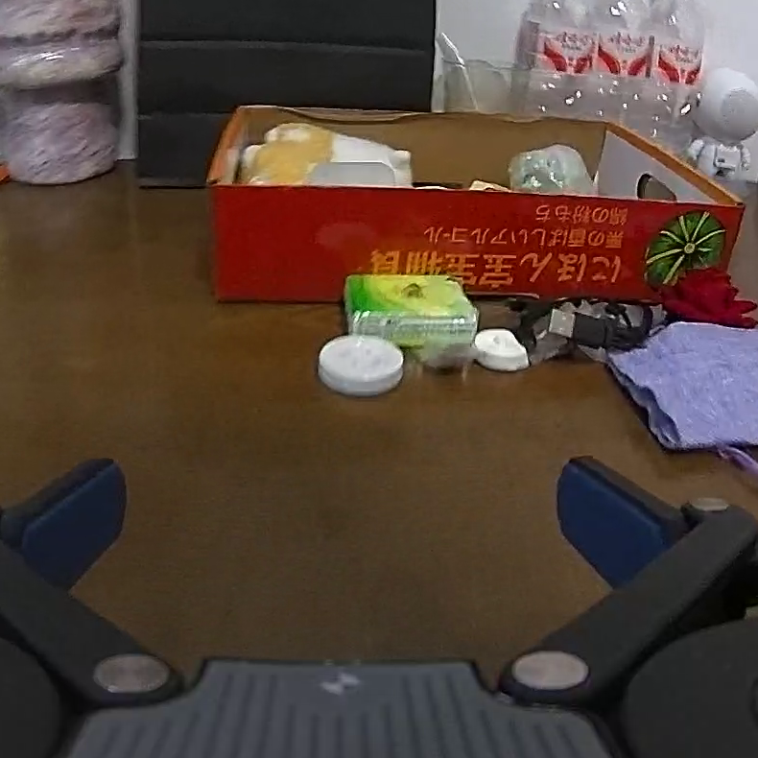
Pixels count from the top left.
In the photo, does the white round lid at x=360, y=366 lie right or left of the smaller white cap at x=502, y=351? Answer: Left.
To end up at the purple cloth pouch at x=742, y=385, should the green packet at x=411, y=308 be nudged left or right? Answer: Right.
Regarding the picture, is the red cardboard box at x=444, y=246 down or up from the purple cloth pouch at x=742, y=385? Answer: Up.
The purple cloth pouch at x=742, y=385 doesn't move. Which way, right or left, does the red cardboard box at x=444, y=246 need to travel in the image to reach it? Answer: Right.
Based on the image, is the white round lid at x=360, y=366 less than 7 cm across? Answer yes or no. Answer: Yes.
